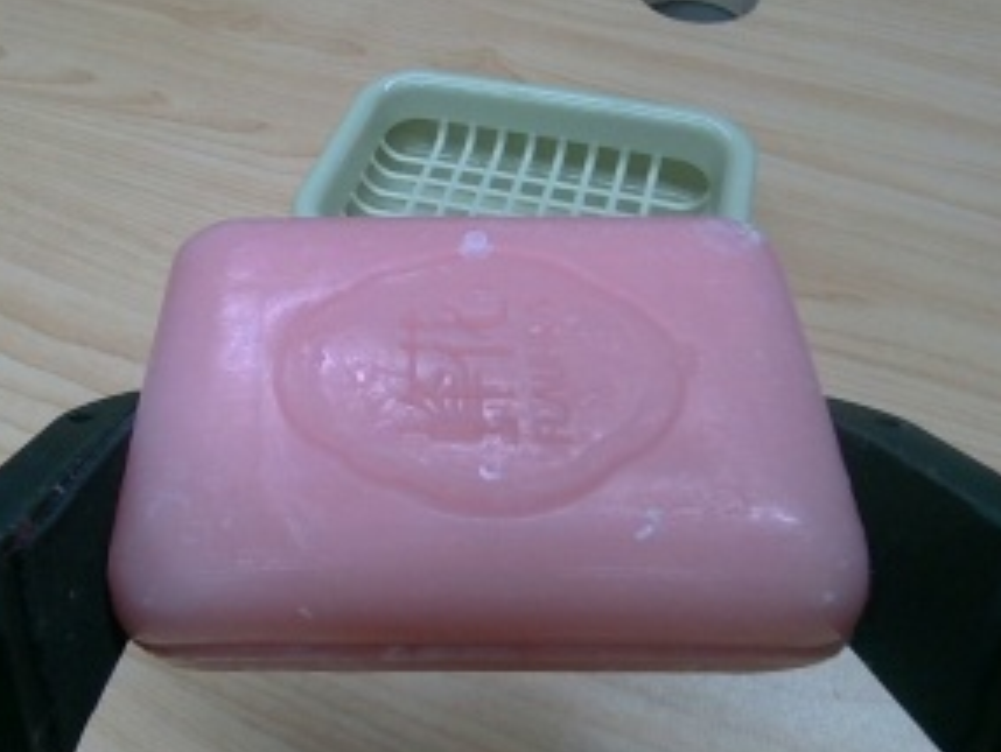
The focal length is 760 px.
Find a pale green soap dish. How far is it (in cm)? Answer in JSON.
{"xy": [540, 152], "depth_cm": 24.6}
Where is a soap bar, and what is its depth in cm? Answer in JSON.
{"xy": [491, 445], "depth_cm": 7.7}
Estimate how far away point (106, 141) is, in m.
0.287
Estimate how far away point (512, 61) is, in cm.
30.3
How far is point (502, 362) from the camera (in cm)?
8.2
